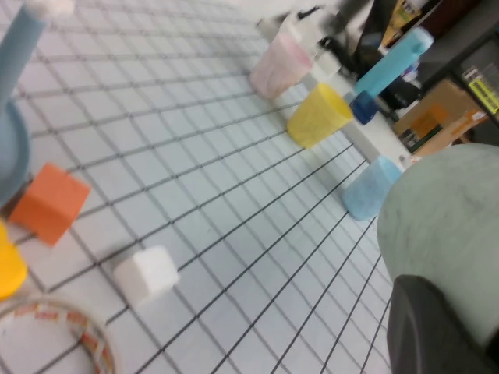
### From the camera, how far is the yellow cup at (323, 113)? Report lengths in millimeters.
In this image, the depth of the yellow cup at (323, 113) is roughly 813 millimeters.

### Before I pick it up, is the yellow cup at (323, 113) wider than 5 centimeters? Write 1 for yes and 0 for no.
1

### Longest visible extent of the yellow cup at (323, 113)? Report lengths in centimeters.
Tip to tip, the yellow cup at (323, 113) measures about 11.4 centimeters.

